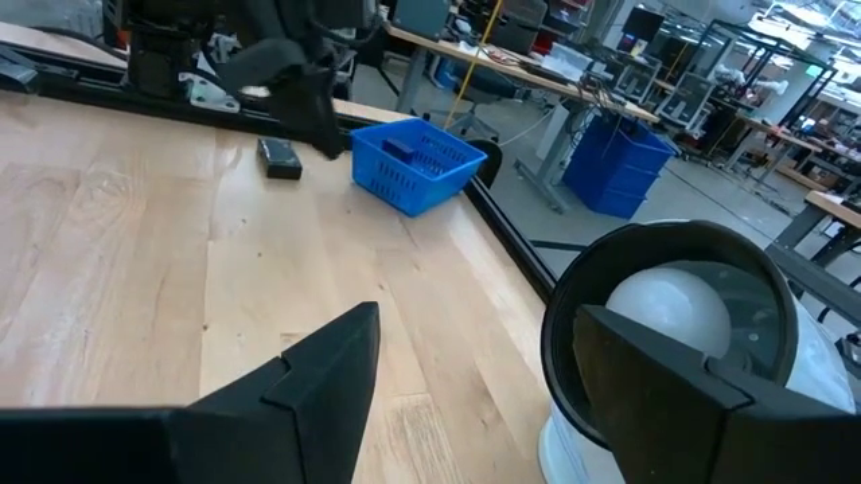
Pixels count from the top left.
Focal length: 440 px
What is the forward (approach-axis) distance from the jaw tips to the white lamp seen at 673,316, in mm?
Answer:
Around 76 mm to go.
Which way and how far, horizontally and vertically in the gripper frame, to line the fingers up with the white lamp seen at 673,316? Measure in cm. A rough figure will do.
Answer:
It's 10 cm right and 4 cm down in the gripper's frame.
